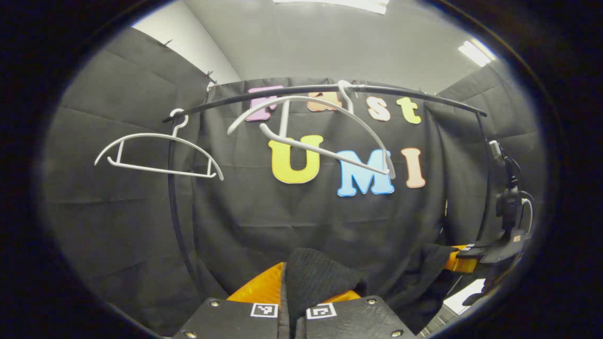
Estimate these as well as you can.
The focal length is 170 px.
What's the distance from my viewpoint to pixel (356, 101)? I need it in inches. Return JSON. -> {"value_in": 41.6}
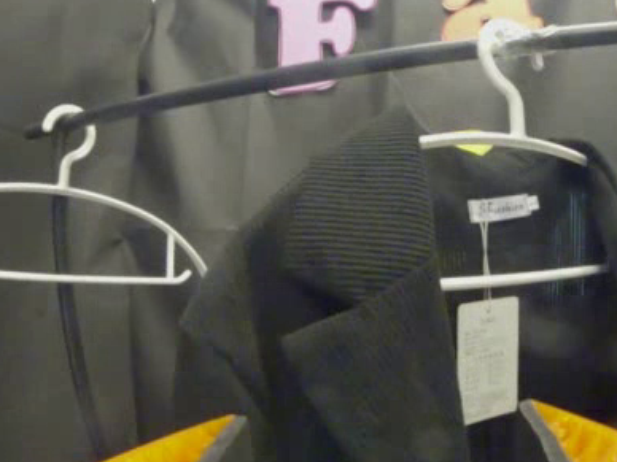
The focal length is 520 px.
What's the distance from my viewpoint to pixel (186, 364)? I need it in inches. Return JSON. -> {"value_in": 8.9}
